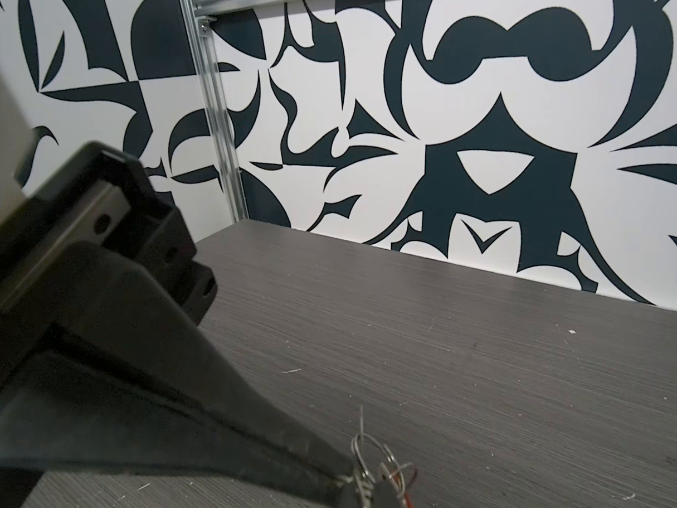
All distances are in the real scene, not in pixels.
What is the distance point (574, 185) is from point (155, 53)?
75.5 cm

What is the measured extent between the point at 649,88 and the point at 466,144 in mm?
227

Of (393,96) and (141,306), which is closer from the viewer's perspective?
(141,306)

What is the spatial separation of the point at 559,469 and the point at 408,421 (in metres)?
0.14

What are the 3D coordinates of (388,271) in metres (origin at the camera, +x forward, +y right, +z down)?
(0.643, 0.089, 0.030)

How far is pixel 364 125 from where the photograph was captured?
0.67m

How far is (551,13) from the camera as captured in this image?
46.2 cm

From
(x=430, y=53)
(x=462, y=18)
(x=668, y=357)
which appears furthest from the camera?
(x=430, y=53)

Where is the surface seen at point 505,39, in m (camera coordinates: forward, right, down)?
(0.499, 0.223, -0.262)

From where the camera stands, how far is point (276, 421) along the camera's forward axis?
0.09 m

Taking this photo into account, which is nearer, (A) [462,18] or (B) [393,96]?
(A) [462,18]

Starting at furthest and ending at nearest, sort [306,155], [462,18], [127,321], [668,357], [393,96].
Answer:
[306,155] > [393,96] > [462,18] > [668,357] > [127,321]

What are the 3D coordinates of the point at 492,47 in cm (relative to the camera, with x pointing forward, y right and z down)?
(51.0, 21.1, -25.9)

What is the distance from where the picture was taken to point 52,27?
0.64 metres

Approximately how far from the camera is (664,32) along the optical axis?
0.41m

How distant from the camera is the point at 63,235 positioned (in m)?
0.10

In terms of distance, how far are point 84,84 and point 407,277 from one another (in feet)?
1.99

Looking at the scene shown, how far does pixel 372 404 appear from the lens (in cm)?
38.5

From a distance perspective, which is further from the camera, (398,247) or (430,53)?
(398,247)

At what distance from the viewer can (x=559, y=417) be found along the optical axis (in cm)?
34.2

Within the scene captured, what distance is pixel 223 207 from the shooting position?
916 mm

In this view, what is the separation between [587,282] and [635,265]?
65mm

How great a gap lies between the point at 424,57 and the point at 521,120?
16.6 centimetres
